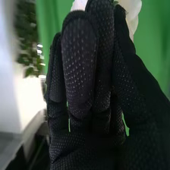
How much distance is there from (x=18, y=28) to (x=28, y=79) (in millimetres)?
922

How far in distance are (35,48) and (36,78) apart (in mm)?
863

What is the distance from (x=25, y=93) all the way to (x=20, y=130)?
2.215 ft

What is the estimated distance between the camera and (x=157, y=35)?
98.1 cm

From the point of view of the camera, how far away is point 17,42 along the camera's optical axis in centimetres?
245.7

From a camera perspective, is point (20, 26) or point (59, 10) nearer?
point (59, 10)

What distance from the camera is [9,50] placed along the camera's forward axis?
227.6cm

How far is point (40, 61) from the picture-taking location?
2671 mm

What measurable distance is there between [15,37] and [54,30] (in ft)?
6.687

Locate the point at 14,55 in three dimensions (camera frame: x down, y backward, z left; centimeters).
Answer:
(-45.5, -238.7, 201.8)

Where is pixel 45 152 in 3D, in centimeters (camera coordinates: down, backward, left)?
(127.6, -285.5, 133.9)

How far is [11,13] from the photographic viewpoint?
2275 mm

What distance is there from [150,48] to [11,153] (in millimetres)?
3601

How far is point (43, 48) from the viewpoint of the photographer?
1.188 m

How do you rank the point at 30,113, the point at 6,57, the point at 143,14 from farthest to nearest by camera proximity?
the point at 30,113 > the point at 6,57 > the point at 143,14

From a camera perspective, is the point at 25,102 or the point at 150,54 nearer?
the point at 150,54

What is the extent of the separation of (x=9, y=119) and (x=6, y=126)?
191mm

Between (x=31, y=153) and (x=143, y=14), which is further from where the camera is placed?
(x=31, y=153)

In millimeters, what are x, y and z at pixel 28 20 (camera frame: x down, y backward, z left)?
(-1009, -2364, 1597)

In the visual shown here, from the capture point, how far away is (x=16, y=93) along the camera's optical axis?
249.0cm

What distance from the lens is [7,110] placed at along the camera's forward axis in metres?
2.576

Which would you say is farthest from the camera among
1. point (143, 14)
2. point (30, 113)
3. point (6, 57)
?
point (30, 113)

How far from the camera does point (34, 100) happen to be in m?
3.194
